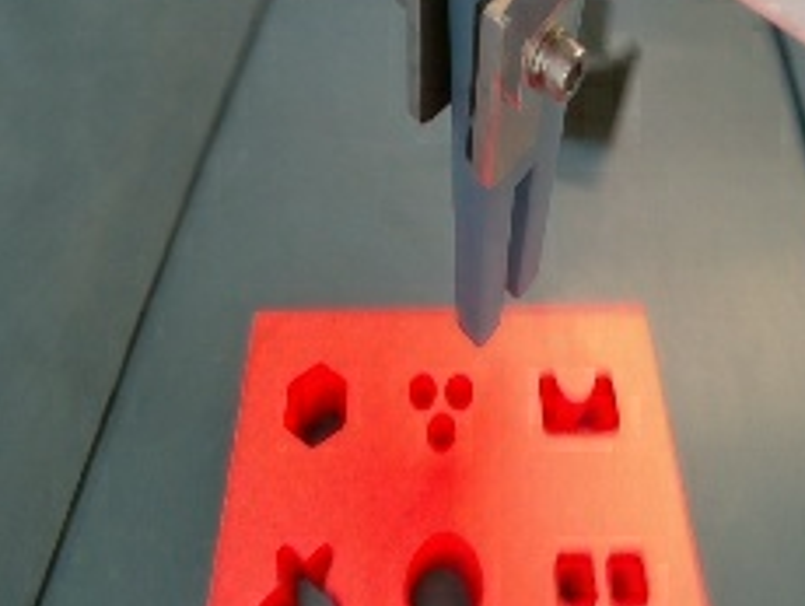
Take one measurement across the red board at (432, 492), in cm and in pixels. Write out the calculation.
Actual size ≈ 22.7 cm
Edge pixels: (229, 492), (680, 492)
Apparent size = 680 − 229 = 451 px
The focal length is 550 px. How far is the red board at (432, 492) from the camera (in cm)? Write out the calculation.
Distance from the camera = focal length × actual size ÷ apparent size = 550 × 22.7 ÷ 451 = 27.7 cm
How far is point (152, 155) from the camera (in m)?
0.398
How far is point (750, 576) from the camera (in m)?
0.305
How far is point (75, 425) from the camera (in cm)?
32.1
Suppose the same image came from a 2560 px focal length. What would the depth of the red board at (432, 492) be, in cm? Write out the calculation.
Distance from the camera = focal length × actual size ÷ apparent size = 2560 × 22.7 ÷ 451 = 128.9 cm
